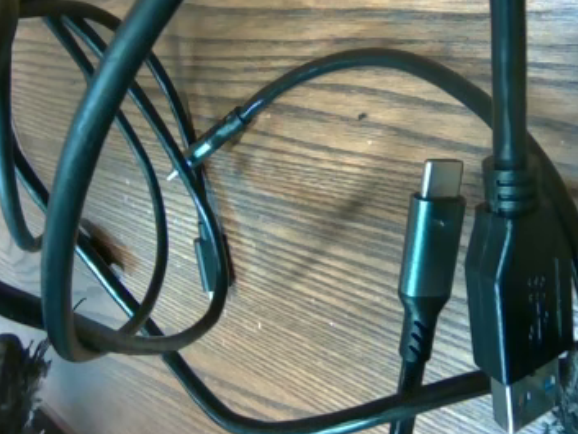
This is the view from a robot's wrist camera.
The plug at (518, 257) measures 1.7 centimetres across.
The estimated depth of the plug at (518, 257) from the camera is 8.4 centimetres.
